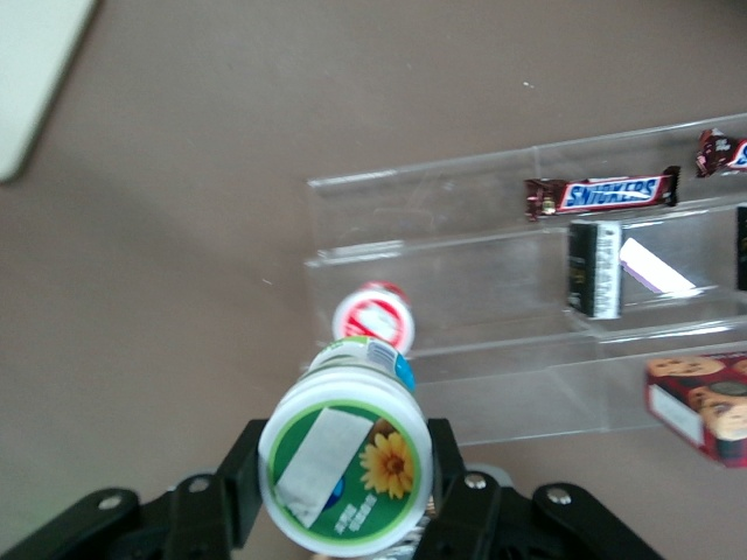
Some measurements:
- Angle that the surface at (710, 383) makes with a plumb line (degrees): 1
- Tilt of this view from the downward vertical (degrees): 7
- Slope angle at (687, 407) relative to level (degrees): 89
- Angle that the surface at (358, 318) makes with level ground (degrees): 1
